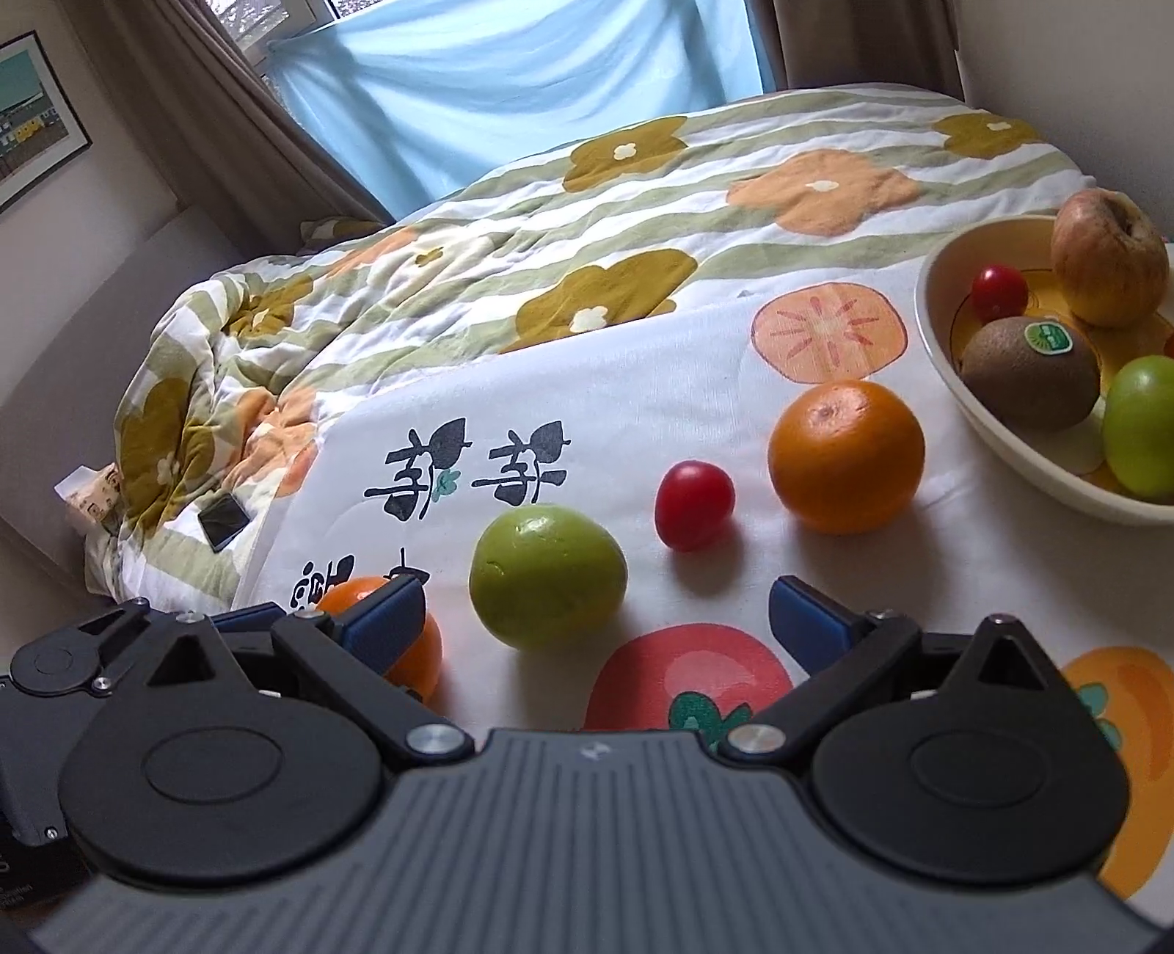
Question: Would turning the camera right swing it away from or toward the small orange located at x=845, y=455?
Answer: toward

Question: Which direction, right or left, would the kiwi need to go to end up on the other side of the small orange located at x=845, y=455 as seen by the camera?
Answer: left

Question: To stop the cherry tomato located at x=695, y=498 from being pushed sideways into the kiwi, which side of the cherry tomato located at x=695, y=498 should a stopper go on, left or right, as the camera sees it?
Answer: right

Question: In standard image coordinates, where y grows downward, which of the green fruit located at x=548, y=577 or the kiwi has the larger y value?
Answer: the green fruit

